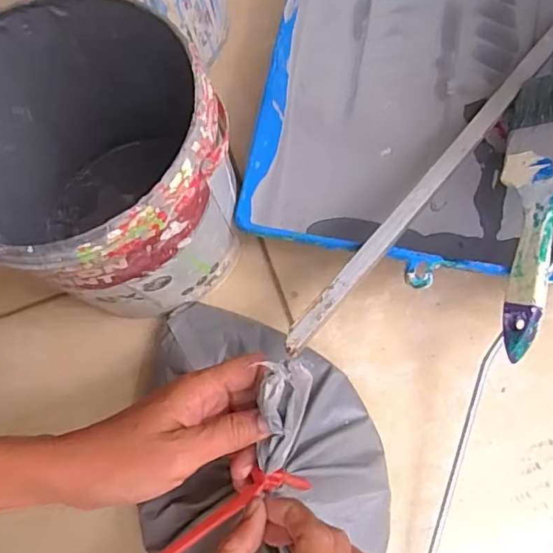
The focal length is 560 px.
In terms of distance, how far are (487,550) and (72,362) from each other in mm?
364

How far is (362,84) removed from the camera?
50.1 cm

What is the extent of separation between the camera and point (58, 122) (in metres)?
0.455

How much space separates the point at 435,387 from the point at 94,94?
36.3 centimetres

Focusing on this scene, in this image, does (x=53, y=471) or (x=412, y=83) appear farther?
(x=412, y=83)

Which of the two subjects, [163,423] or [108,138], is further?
[108,138]

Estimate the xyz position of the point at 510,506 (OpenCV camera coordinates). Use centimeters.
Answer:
(18.0, 17.6, 42.5)

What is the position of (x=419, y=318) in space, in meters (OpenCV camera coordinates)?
(0.121, 0.035, 0.468)

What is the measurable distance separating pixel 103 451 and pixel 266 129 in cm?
28.5

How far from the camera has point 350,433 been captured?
397mm

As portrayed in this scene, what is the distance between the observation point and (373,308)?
471mm

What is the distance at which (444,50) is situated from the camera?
1.654 ft

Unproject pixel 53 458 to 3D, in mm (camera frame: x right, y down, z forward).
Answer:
(-114, 93, 294)

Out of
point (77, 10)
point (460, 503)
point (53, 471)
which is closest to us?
point (53, 471)

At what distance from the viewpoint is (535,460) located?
430mm

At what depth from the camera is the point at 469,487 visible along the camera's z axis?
1.416 ft

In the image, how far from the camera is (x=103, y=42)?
0.398m

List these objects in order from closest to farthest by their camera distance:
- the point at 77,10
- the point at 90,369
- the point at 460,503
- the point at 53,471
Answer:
the point at 53,471 < the point at 77,10 < the point at 460,503 < the point at 90,369

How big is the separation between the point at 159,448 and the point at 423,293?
0.879 feet

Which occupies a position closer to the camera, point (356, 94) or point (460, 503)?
point (460, 503)

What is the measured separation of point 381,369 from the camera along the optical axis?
1.506 feet

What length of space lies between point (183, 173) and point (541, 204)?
249mm

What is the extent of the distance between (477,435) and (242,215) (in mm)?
254
